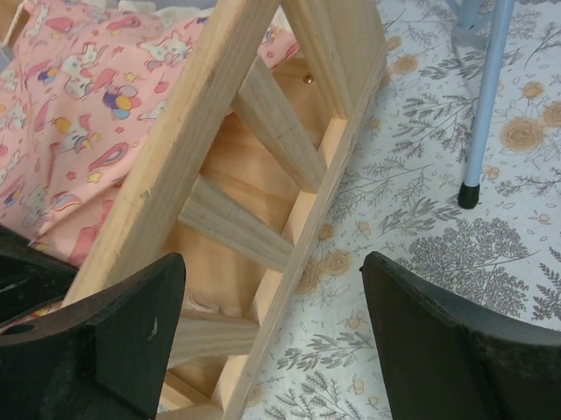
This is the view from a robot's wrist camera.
the surface at column 311, row 52 or the surface at column 366, row 371 farther away:
the surface at column 366, row 371
the surface at column 429, row 177 distance to camera:
16.6 in
the surface at column 510, row 325 distance from lens:
3.0 in
the surface at column 450, row 151 distance to camera:
16.7 in
depth of the surface at column 504, row 153:
15.9 in
distance the surface at column 510, row 325 to the surface at column 366, row 371:
13.3 in
camera-to-surface at column 237, row 267 distance:
14.0 in
